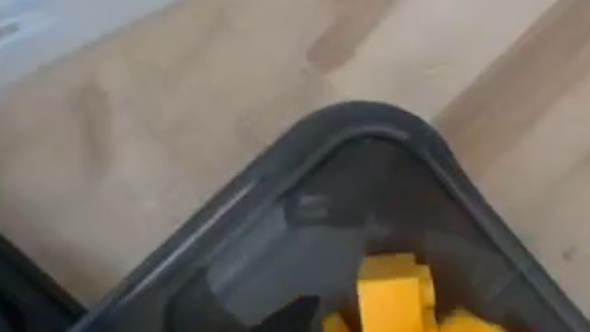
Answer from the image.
Measured from the camera, the spot at 219,193 sits behind the spot at 387,304 by 3.8 cm.
Measured from the camera, the spot at 38,237 sits behind the spot at 570,58 by 3.9 cm.
The range from the camera to the spot at 254,69 is 23.0 cm.
Between the spot at 452,269 and the spot at 570,58, the distance is 9.2 cm.
The Euclidean distance from the spot at 254,69 to the spot at 387,304 measures 9.8 cm.
A string stretched from the spot at 219,193 to the spot at 38,237 would measure 7.3 cm.
